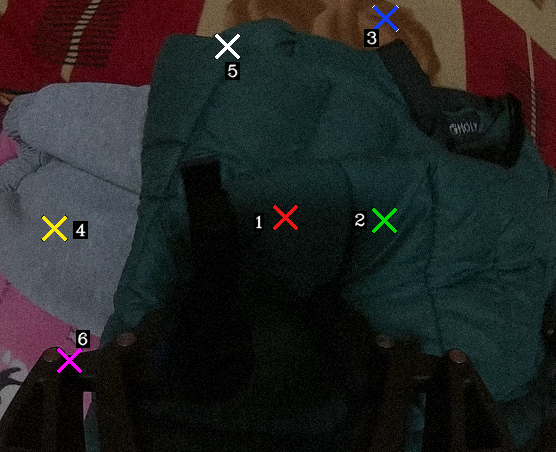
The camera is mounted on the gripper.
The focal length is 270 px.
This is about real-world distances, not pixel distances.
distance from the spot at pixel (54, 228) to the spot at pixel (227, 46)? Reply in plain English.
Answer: Around 15.7cm.
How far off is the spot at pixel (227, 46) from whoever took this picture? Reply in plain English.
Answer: 13.2cm from the camera.
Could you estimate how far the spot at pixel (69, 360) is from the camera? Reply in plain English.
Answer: Roughly 5.7cm.
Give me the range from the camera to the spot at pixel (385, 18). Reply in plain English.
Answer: The camera is 17.8cm from the spot at pixel (385, 18).
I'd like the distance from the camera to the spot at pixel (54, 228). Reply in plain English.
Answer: Close to 12.2cm.
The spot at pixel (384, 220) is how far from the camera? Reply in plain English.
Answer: 11.2cm from the camera.
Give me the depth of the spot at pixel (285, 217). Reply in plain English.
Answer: Maybe 10.6cm.
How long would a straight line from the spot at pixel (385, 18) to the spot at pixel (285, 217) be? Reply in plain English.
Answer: About 22.8cm apart.
